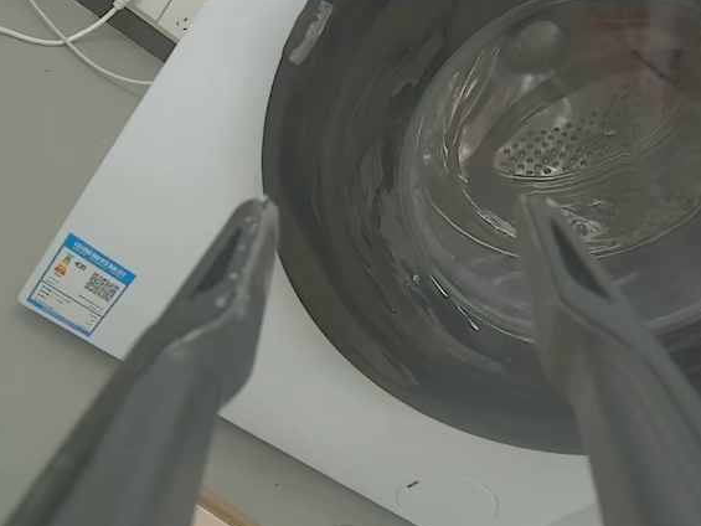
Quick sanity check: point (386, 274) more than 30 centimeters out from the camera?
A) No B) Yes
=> B) Yes
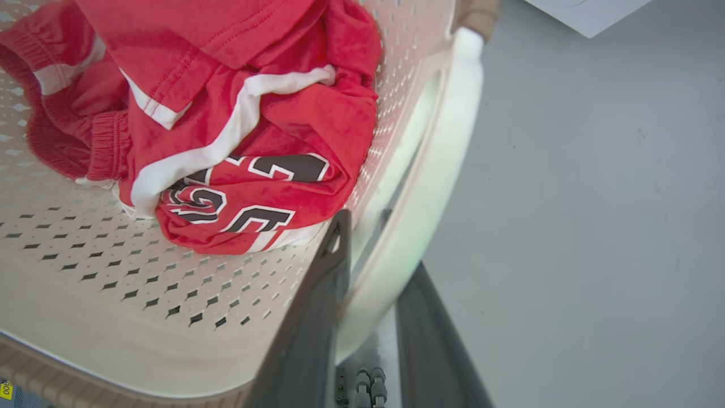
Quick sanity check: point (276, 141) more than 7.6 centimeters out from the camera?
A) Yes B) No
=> A) Yes
